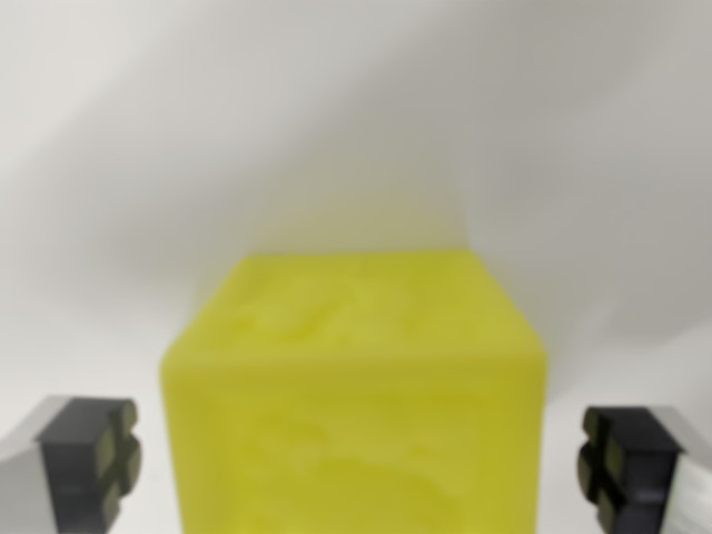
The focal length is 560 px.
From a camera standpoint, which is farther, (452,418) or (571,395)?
(571,395)

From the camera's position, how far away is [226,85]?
0.390ft

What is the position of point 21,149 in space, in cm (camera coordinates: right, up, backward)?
(-7.4, 2.6, -12.3)

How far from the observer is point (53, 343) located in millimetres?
136

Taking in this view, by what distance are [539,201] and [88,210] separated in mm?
100

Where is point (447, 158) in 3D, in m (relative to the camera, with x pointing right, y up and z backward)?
(0.018, 0.024, -0.123)

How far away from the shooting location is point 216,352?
82mm

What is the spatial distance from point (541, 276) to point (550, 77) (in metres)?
0.043

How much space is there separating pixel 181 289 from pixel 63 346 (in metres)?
0.033

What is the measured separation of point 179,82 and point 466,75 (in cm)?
6.0

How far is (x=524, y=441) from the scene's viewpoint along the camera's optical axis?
84mm

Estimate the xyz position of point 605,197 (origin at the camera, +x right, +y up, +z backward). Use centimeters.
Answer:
(5.3, 1.6, -12.5)

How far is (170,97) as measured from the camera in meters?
0.120

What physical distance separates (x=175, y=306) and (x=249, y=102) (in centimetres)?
5.0

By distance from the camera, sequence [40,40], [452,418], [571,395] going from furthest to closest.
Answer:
[571,395] > [40,40] > [452,418]

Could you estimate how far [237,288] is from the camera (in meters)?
0.108

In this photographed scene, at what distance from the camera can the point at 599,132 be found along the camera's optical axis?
0.121 metres

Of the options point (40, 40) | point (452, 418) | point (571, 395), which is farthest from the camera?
point (571, 395)

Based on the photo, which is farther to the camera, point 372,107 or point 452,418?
point 372,107

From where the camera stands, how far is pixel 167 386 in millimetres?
79

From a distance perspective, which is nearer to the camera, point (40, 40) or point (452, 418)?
point (452, 418)

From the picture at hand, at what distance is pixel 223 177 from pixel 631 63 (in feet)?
0.293

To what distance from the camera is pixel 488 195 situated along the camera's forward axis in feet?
0.410
